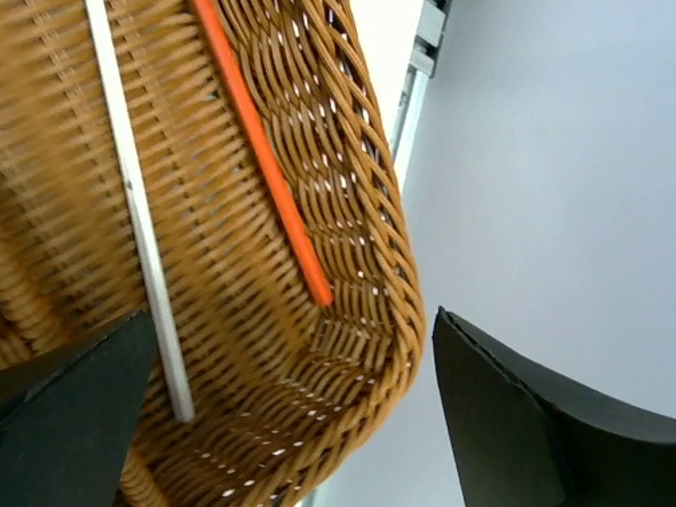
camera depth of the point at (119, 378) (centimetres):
12
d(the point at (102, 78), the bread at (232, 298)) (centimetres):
Bread not found.
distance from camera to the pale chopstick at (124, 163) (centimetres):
18
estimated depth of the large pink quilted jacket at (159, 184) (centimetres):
Not found.
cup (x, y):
No cup in this image.
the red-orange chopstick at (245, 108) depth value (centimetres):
21
